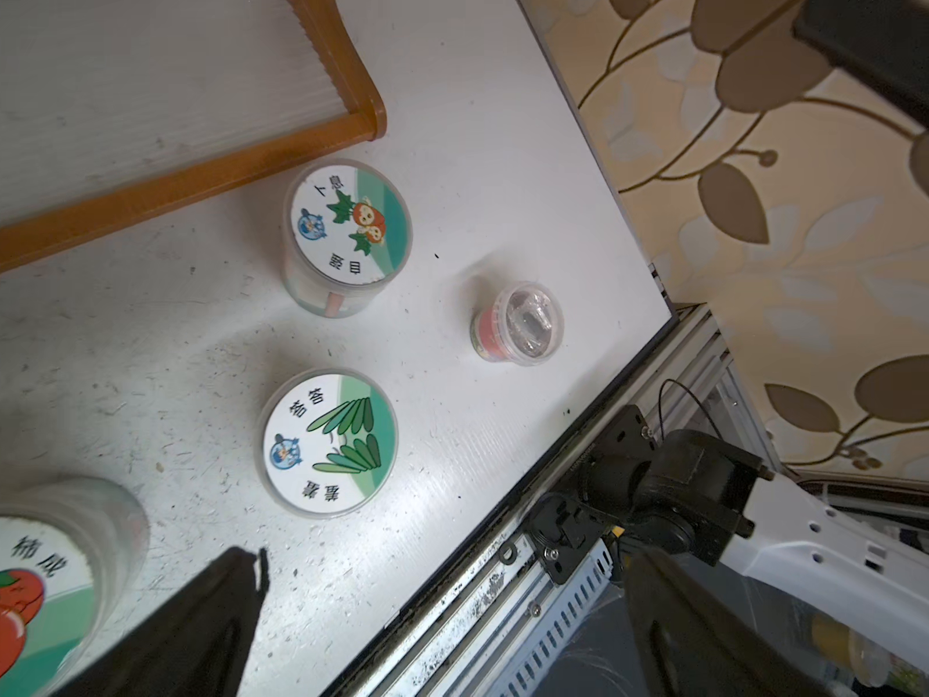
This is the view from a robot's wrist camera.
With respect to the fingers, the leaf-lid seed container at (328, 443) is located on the left.
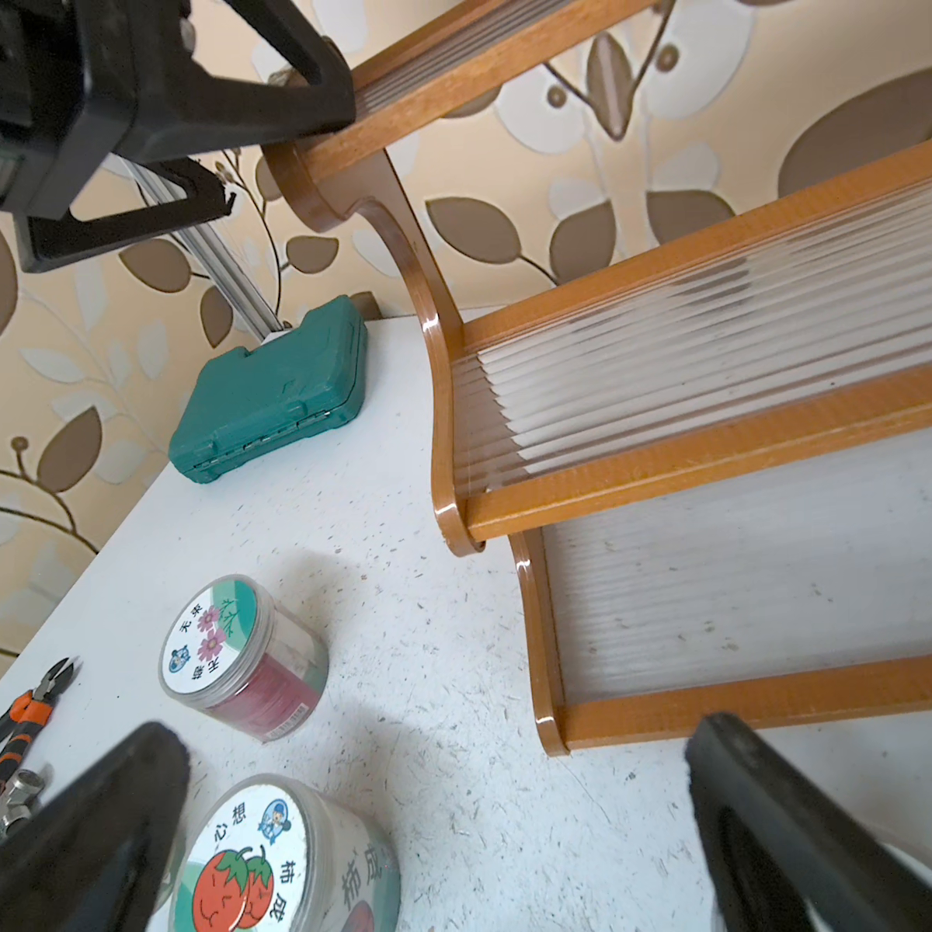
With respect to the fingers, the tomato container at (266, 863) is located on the left.
